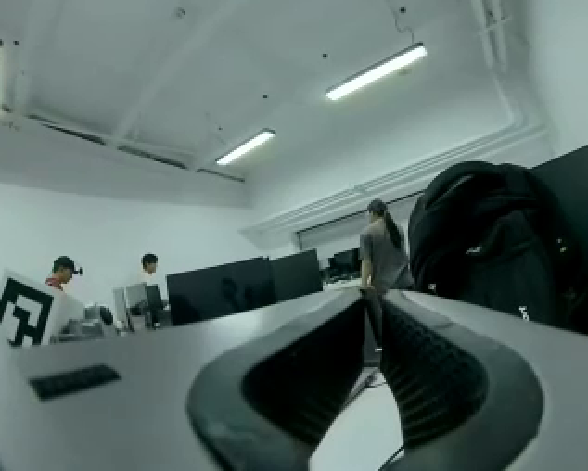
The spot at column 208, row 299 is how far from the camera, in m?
1.40 meters.
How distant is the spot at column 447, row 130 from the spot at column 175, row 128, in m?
3.93 meters.
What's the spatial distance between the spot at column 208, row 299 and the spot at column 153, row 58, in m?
2.71 meters.
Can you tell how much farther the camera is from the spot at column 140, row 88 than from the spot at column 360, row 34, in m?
0.62 meters.
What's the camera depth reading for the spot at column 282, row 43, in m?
2.62 meters.
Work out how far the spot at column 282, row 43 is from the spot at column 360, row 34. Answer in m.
0.87 meters.
